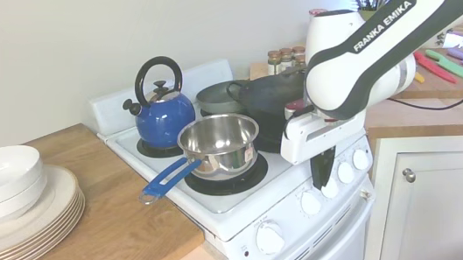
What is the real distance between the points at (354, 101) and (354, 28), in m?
0.144
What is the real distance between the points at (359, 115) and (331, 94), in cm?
25.4
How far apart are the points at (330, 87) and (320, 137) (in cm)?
19.4
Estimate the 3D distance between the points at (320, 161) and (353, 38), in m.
0.303
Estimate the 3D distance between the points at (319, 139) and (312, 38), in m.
0.184
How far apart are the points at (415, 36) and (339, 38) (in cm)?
17.5
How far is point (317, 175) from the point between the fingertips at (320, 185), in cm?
3.2
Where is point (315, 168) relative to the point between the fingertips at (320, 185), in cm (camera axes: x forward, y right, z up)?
-2.3, -1.6, 3.9
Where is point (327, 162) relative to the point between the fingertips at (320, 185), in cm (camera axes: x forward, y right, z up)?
-3.0, 0.6, 5.2
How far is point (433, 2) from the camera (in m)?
0.351
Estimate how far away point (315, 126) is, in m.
0.597
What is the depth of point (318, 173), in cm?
67.1
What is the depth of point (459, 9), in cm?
33.9
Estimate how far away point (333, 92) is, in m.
0.445
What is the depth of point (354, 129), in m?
0.672
